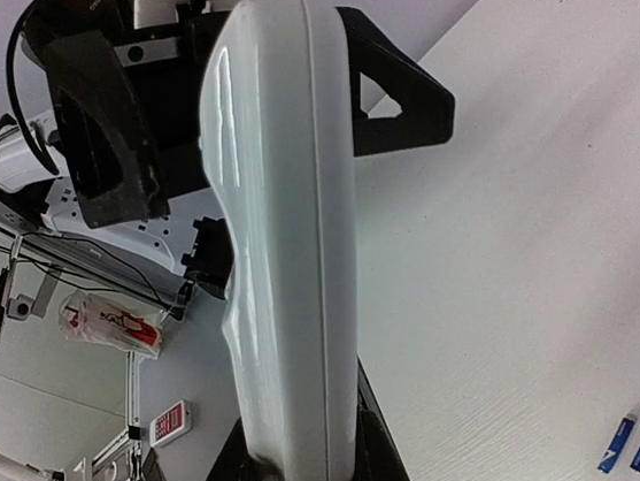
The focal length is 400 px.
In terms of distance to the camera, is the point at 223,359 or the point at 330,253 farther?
the point at 223,359

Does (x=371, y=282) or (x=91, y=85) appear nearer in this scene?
(x=91, y=85)

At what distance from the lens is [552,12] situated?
41.1cm

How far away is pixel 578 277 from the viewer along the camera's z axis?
28.7 centimetres

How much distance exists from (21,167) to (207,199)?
225 mm

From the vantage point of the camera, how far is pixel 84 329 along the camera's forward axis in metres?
0.657

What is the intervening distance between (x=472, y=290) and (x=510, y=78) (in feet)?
0.893

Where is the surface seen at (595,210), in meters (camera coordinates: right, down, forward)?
(0.248, -0.026, 0.295)

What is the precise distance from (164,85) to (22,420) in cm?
203.6

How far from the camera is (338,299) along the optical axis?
0.052 meters

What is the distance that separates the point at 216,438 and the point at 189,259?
0.277m

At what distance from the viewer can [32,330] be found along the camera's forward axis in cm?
123.2

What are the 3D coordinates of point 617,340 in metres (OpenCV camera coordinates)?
(0.232, 0.078, 0.242)

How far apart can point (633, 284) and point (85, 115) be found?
36.3cm

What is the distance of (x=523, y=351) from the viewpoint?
0.299 meters

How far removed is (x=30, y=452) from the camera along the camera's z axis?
1.454 metres

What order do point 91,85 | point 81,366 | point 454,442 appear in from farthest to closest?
point 81,366, point 454,442, point 91,85

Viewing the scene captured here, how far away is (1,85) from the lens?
45.2 cm

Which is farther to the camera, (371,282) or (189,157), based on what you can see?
(371,282)

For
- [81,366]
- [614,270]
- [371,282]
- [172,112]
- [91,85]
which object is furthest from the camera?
[81,366]

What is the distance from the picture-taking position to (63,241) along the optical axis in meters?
0.605

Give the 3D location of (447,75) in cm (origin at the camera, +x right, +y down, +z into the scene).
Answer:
(18.5, -23.6, 51.6)

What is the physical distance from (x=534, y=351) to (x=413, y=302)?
0.478 feet
